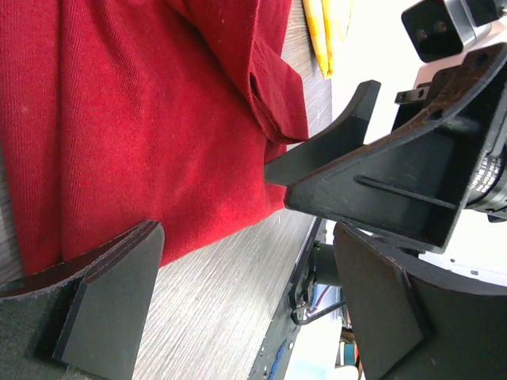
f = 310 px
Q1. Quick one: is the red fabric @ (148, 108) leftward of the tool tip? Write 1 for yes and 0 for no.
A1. 1

